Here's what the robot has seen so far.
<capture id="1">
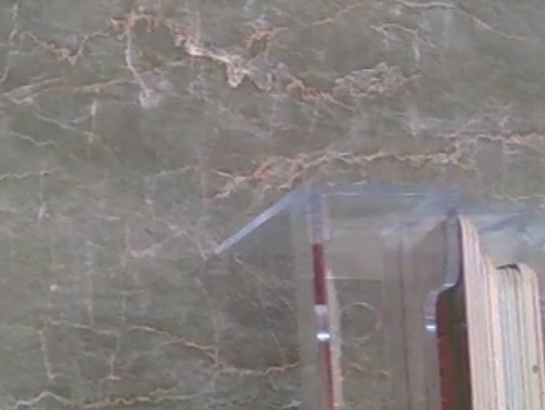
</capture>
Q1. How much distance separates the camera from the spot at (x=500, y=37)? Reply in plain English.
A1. Somewhere near 22.4 centimeters.

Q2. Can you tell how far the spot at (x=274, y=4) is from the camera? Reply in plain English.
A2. Looks like 21.0 centimeters.

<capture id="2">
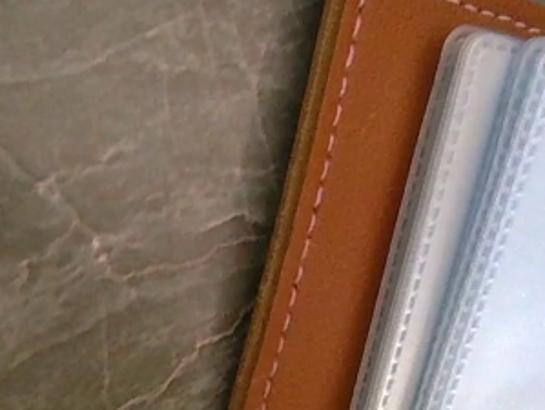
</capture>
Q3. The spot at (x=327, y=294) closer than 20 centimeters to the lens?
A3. Yep

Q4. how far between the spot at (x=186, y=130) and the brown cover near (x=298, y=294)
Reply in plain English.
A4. My estimate is 2.2 centimeters.

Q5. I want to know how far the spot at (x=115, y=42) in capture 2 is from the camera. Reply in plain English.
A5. Roughly 6.8 centimeters from the viewpoint.

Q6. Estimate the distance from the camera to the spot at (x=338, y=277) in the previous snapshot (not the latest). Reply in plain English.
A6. Roughly 20.0 centimeters.

